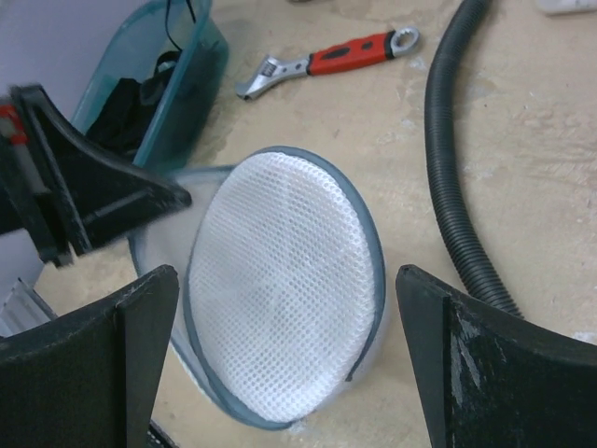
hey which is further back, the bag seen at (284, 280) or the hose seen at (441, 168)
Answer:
the hose
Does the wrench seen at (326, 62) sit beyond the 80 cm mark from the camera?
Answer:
no
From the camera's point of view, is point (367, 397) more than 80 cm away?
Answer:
no
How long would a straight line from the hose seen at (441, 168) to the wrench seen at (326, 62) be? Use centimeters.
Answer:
21.3 cm
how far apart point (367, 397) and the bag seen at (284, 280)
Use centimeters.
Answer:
15.0 cm
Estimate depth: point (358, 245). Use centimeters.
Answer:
20.9 cm
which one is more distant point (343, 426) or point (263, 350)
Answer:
point (343, 426)
